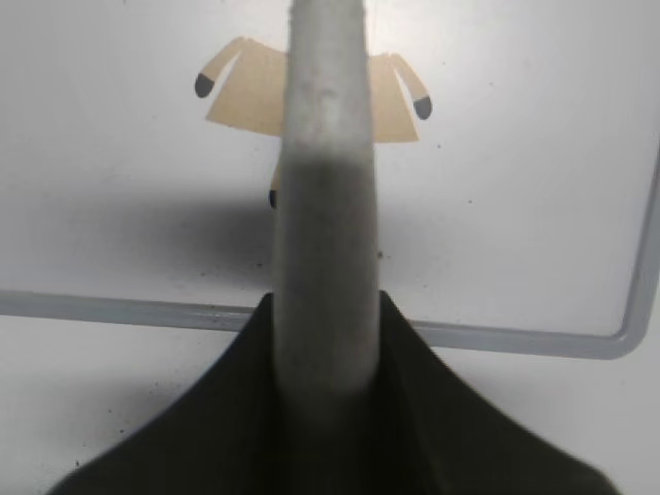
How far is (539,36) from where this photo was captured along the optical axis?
14.3cm

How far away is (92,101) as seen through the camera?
0.148 meters

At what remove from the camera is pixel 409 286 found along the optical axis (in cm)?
15.9

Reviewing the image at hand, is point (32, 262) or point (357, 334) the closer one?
point (357, 334)

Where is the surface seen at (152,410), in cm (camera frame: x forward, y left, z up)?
(17.5, 6.2, -6.2)

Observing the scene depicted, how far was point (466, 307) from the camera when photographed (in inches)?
6.31

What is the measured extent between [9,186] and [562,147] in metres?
0.165

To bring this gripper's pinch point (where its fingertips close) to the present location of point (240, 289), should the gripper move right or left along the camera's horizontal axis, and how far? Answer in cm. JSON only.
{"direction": "left", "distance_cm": 2.8}

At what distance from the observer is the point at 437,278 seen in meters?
0.158

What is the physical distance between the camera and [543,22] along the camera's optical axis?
0.142 metres

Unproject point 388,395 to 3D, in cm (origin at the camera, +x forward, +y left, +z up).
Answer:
(8.4, -0.9, -2.7)

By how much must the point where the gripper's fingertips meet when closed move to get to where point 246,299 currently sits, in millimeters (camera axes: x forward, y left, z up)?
(39, 26, 3)

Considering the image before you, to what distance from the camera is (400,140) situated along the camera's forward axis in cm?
14.9

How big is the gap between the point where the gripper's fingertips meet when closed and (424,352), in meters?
0.036

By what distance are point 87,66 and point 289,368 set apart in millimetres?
111

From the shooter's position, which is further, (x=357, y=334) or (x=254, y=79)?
(x=254, y=79)

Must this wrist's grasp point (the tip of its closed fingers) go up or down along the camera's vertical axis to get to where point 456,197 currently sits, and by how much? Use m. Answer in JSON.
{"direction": "up", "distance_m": 0.035}

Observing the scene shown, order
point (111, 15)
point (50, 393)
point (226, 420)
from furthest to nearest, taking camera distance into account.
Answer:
point (50, 393) → point (111, 15) → point (226, 420)

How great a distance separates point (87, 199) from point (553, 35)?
0.471 feet

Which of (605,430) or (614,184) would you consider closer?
(614,184)

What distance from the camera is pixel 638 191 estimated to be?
15.2 centimetres

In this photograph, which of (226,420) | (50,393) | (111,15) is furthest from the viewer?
(50,393)

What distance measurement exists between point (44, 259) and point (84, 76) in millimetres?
57

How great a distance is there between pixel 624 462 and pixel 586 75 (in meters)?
0.133

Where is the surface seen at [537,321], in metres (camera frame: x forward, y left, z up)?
(0.161, -0.065, -0.029)

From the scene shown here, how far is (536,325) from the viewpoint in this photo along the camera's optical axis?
0.530 feet

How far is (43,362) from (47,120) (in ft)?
0.265
